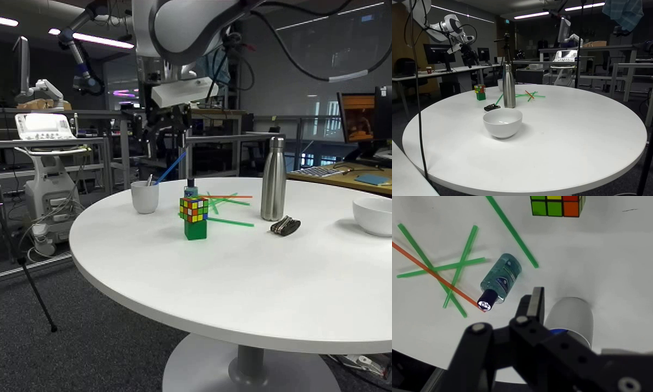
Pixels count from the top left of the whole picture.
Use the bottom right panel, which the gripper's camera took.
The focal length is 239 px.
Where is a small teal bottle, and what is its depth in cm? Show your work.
Location: (501, 277)
Edge pixels: (481, 310), (513, 256)
Span in the image = √((513 − 481)² + (310 − 256)²) = 63 px
True span ≈ 11.5 cm
Depth = focal length × true span / span in the image = 239 × 11.5 / 63 = 43.6 cm
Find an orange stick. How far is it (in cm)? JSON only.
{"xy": [425, 267], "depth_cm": 49.1}
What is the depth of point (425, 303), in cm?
59.0
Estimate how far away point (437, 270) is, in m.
0.506
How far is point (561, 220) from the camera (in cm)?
38.1
